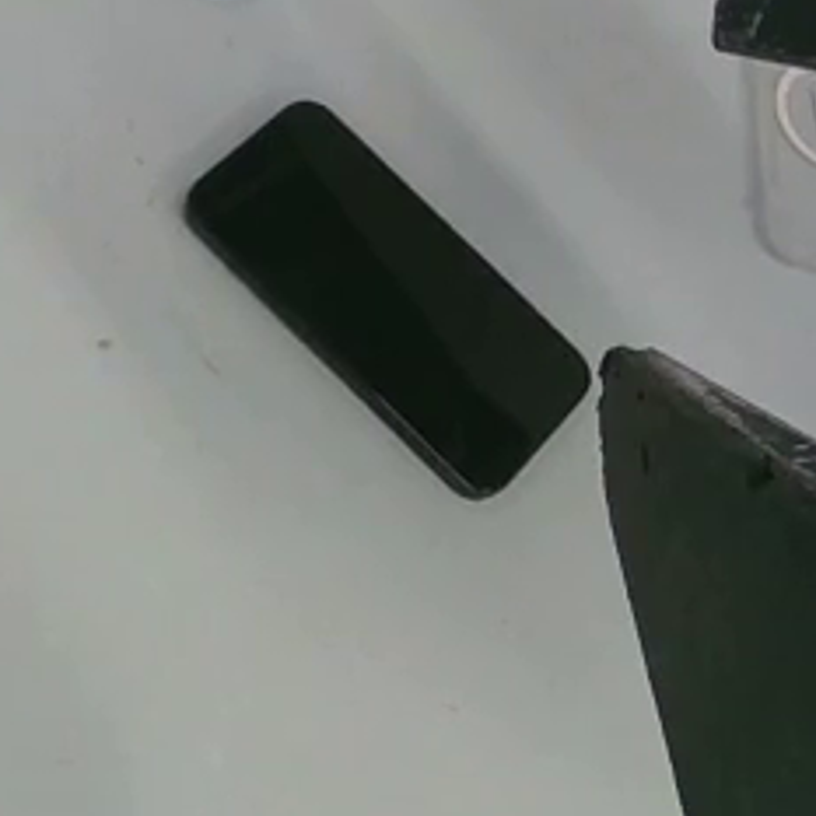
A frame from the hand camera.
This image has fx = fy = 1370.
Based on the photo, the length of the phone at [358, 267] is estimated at 14.4 centimetres.
